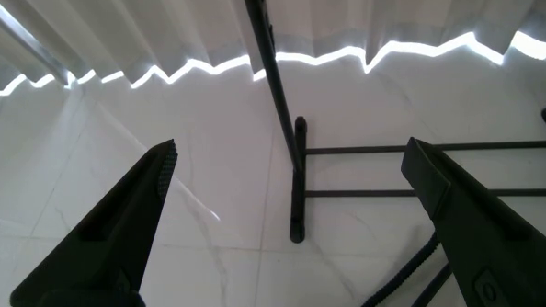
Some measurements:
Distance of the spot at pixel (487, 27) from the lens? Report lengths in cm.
95.1
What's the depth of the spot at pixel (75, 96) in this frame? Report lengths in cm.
124.3
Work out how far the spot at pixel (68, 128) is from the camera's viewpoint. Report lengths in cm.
115.5
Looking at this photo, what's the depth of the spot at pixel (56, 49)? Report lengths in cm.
117.5
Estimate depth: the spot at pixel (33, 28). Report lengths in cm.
109.5
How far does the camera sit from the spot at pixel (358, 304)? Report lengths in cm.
70.0
